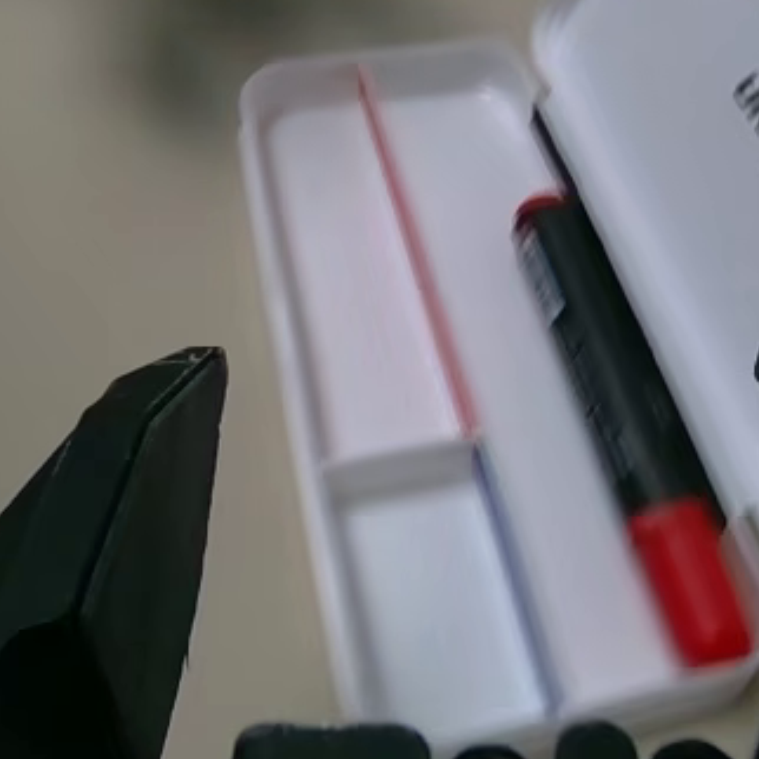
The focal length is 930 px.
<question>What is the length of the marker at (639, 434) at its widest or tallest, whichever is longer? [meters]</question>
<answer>0.116 m</answer>
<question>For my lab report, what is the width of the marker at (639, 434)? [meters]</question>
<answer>0.019 m</answer>
